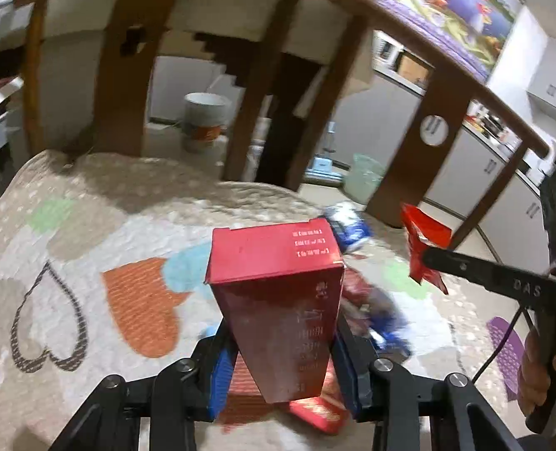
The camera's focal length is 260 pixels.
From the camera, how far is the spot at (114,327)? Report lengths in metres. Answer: 0.195
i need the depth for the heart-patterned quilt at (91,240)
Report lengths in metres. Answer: 0.259
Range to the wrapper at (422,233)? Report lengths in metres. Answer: 0.179
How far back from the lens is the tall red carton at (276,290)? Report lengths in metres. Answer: 0.076
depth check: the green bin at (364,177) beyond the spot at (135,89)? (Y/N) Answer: Y
